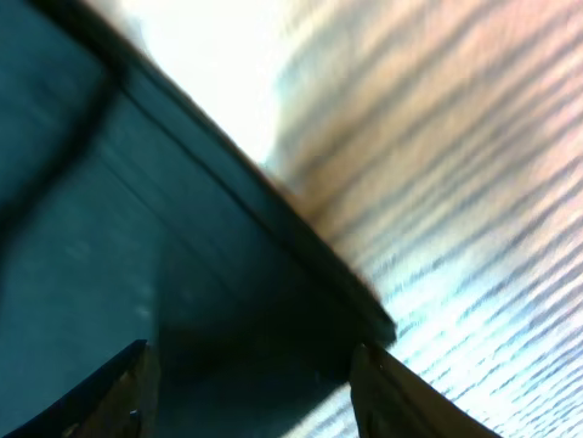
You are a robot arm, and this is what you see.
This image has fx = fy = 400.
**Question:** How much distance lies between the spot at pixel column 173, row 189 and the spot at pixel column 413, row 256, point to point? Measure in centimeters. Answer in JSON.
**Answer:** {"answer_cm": 6.8}

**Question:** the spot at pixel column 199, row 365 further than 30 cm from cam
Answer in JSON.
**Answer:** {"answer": false}

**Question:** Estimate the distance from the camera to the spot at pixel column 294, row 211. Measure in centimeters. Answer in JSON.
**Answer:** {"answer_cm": 10.8}

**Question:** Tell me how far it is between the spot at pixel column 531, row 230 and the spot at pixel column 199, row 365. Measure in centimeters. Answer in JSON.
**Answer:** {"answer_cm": 10.0}

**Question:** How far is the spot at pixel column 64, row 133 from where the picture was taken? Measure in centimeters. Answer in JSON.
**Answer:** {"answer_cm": 10.3}

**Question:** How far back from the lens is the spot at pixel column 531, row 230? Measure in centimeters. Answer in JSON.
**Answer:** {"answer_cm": 10.8}

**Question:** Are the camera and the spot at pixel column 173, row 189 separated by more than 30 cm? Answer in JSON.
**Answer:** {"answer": false}

